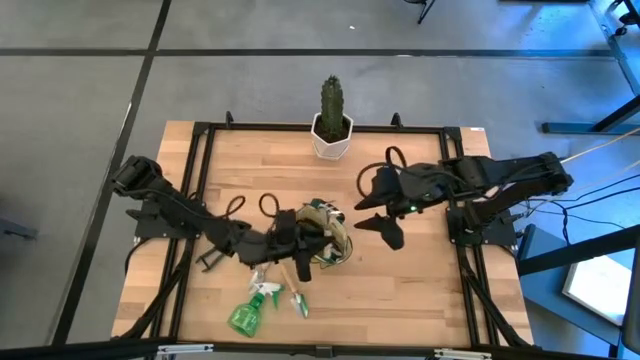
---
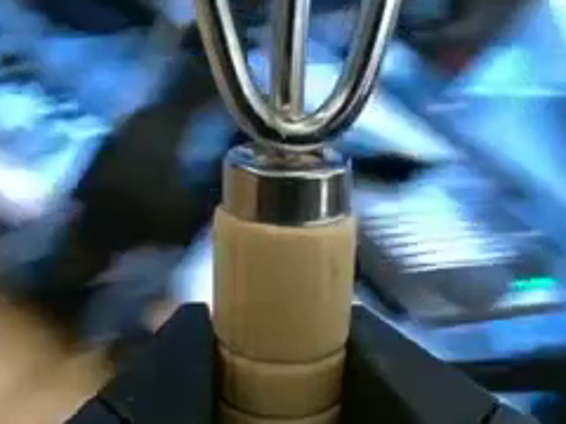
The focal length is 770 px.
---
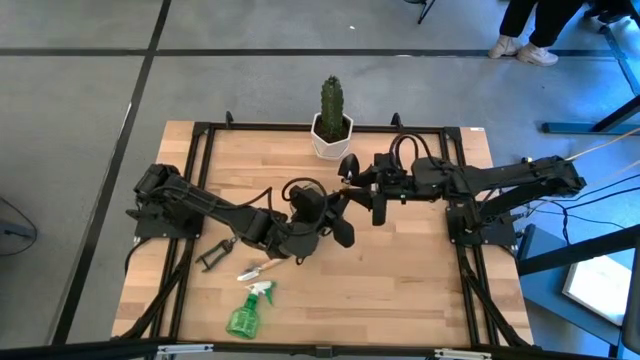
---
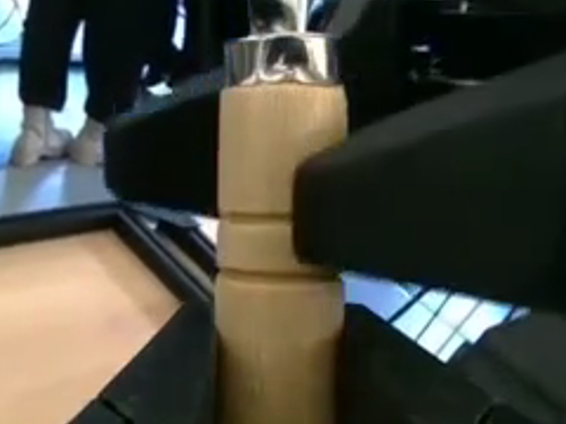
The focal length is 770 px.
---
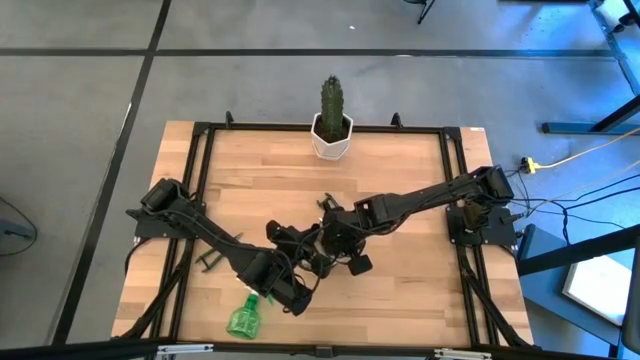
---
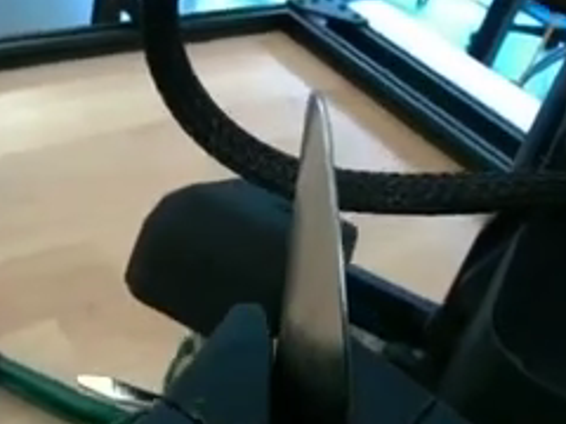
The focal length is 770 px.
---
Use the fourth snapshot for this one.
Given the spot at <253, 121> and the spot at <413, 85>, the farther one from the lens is the spot at <413, 85>.
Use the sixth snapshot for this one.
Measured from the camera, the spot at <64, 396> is 345mm away.
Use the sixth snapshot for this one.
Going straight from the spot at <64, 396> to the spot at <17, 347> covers 47mm.
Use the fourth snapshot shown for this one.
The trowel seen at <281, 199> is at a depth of 91mm.
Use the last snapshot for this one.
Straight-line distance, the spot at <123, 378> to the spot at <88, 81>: 288mm.
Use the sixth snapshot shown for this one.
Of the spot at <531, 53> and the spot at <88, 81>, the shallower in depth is the spot at <88, 81>.
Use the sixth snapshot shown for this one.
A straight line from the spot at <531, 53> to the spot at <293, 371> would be 2903mm long.
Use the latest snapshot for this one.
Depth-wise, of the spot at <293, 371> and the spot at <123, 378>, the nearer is the spot at <293, 371>.
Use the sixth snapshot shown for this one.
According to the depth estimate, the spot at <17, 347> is 374mm from the camera.
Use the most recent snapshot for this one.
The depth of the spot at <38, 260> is 423mm.
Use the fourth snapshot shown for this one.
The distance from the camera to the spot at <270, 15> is 95mm.
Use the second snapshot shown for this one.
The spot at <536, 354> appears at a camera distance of 552mm.
